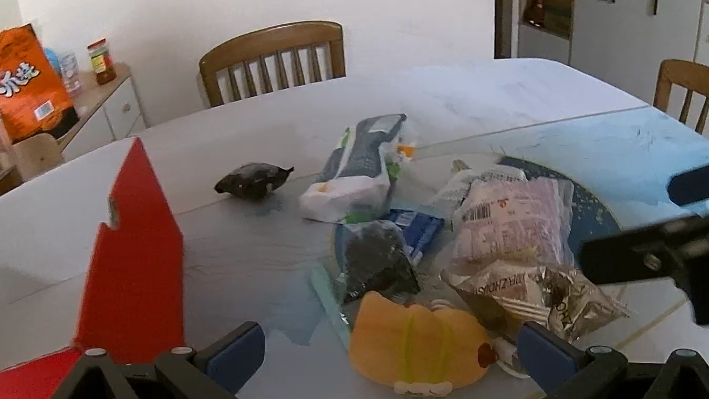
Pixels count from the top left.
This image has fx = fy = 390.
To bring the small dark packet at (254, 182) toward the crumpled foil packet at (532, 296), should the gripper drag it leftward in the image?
no

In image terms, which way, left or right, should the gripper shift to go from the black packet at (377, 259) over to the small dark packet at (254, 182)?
left

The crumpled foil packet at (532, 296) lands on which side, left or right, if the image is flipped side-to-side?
left

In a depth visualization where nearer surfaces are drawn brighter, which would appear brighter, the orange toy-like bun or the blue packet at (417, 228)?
the orange toy-like bun

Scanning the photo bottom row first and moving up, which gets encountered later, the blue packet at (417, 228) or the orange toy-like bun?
the blue packet

